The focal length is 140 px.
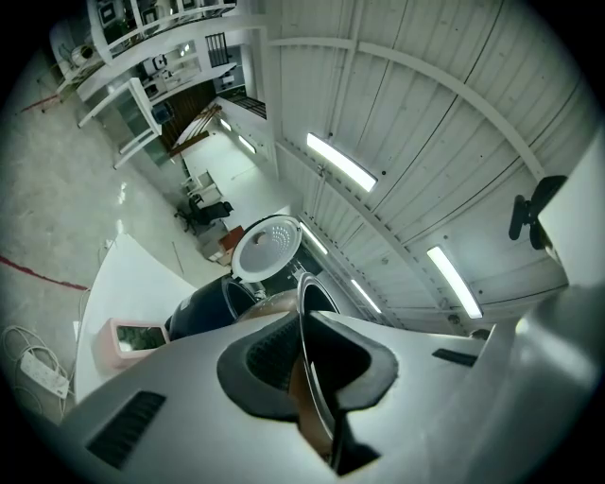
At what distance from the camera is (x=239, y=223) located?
338.1cm

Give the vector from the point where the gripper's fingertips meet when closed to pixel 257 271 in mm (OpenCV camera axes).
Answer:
(-172, 54, 386)

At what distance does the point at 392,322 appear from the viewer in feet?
11.43

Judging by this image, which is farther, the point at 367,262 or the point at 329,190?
the point at 367,262

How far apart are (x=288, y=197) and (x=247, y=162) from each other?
190.3 cm

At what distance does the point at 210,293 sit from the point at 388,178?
215.6 centimetres

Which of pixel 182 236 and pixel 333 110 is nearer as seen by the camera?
pixel 333 110

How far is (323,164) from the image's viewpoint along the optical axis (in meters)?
2.25

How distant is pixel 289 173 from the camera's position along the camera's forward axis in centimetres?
366.6

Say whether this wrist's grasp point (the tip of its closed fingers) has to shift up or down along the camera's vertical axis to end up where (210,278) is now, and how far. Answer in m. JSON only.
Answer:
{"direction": "down", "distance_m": 0.611}

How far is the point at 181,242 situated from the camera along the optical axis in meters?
1.97

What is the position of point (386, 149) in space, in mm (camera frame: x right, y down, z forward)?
(1018, -1134, 1430)

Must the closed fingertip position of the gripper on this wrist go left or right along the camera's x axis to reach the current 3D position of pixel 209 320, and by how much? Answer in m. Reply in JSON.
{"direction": "left", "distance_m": 0.187}

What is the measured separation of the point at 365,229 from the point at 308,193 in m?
1.73

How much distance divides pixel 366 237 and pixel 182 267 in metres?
3.24

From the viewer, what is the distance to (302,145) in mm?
2613

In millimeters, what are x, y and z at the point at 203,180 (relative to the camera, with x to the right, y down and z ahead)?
(-2718, -1700, 3274)

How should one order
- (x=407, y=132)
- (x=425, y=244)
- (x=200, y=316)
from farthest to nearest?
(x=425, y=244) > (x=407, y=132) > (x=200, y=316)

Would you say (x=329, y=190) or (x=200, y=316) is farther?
(x=329, y=190)

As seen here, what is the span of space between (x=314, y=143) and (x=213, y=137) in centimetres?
504.2

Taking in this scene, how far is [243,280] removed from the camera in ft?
1.44

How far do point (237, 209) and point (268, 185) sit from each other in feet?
3.65

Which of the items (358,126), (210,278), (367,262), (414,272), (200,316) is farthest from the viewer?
(367,262)

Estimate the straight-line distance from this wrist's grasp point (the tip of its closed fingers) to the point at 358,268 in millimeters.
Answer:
4110

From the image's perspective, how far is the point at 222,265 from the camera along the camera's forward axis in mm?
3331

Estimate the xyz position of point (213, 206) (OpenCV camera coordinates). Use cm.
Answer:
(-202.9, -80.3, 287.2)

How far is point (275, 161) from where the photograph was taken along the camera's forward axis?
3.45m
